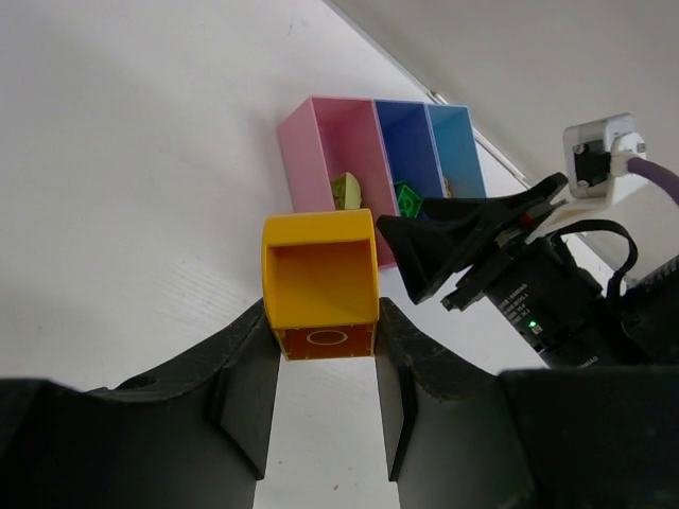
Find the real distance, not the image one, between the surface at 168,470 and the orange-yellow lego @ 318,281.
[1] 0.02 metres
[2] 0.07 metres
[3] 0.04 metres
Answer: 2
Find the real distance, not the image one, between the surface at 456,32 and the surface at 603,258.
[1] 0.86 metres
[2] 0.55 metres
Answer: 2
Find the real distance, not the image one, between the surface at 275,269 and the surface at 145,93.
[1] 0.17 metres
[2] 0.32 metres
Answer: 2
Find the real distance, not the image one, between the surface at 171,356 and the surface at 561,93.
[1] 0.32 metres
[2] 0.56 metres
[3] 1.69 metres
[4] 0.97 metres
Answer: 2
How much more distant from the viewpoint is the surface at 603,258 than the orange-yellow lego @ 318,281?
[1] 2.23 metres
[2] 0.38 metres
[3] 1.23 metres
[4] 0.68 metres
Answer: 4
